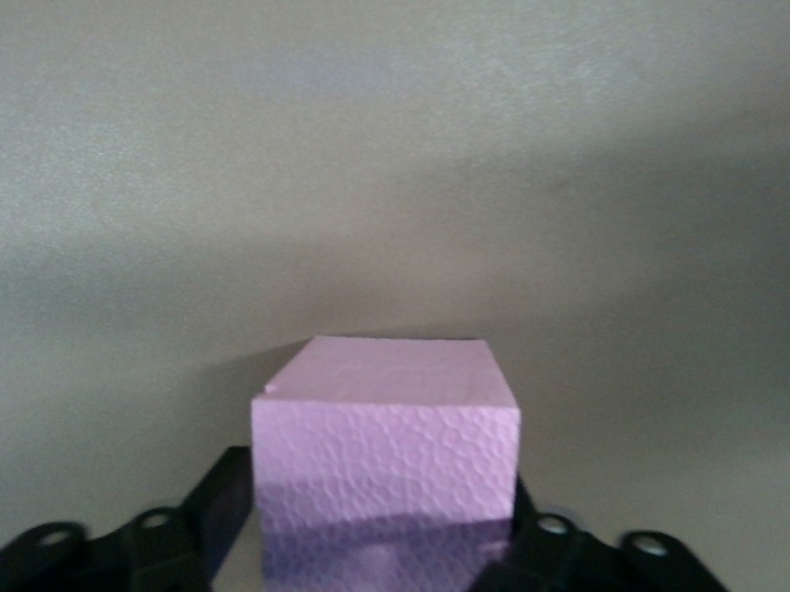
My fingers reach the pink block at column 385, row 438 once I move 0.7cm right, 3.6cm up and 5.2cm back.
